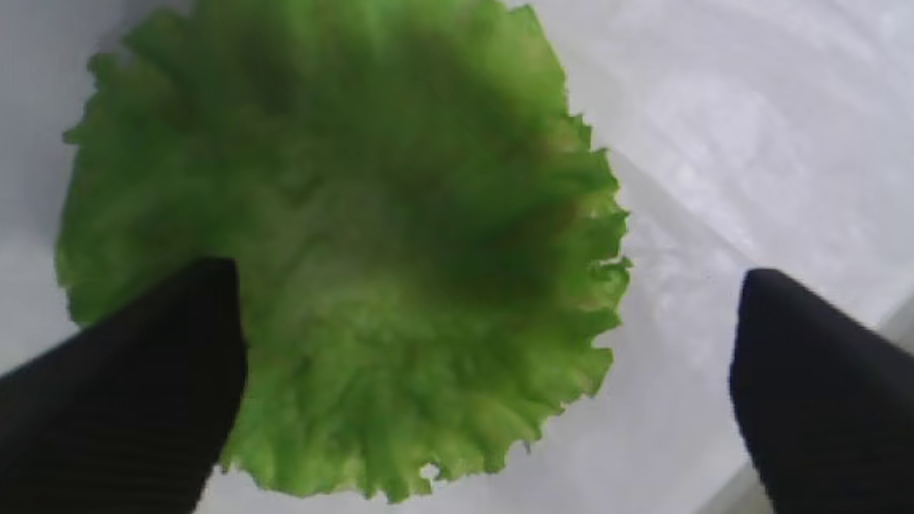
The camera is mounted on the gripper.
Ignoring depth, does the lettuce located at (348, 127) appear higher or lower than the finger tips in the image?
higher
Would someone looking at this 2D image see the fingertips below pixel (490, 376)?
no
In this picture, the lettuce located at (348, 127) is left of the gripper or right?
left
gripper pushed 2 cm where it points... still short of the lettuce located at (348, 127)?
yes
